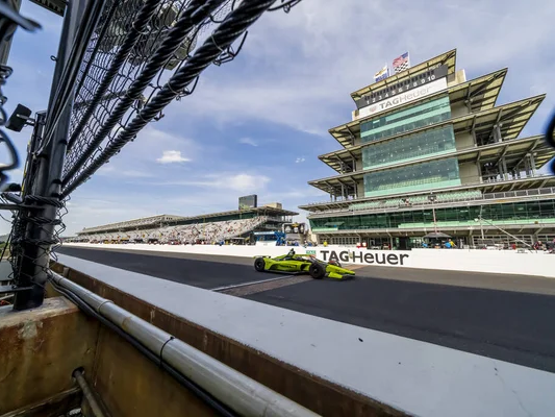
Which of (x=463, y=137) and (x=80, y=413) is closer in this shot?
(x=80, y=413)

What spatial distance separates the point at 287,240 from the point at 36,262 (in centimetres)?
3140

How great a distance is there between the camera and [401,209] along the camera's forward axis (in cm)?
2927

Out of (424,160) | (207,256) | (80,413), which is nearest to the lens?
(80,413)

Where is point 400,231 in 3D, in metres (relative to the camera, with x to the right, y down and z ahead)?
(14.16, 2.73, 29.12)

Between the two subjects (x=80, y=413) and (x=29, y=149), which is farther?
(x=29, y=149)

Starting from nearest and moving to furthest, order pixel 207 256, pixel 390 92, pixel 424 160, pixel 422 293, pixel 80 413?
pixel 80 413
pixel 422 293
pixel 207 256
pixel 424 160
pixel 390 92

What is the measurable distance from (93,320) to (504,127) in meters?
42.7

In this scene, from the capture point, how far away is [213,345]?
4.83 feet

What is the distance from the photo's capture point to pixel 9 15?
351 mm

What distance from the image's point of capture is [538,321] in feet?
13.6

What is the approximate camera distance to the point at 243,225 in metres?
46.3

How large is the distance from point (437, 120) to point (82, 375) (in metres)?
37.6

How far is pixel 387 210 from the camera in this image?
30.3m

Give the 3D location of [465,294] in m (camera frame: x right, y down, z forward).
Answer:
(4.50, 2.06, 6.09)

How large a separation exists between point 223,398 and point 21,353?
6.47ft

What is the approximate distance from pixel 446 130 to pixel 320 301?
1297 inches

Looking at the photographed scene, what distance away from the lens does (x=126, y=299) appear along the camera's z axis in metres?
2.37

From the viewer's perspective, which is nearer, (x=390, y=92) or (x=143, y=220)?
(x=390, y=92)

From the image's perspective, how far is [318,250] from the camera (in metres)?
13.9

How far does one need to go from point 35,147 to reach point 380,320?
573 cm

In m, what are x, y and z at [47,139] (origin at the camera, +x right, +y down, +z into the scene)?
(-2.29, -0.69, 2.34)

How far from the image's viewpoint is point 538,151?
92.5ft
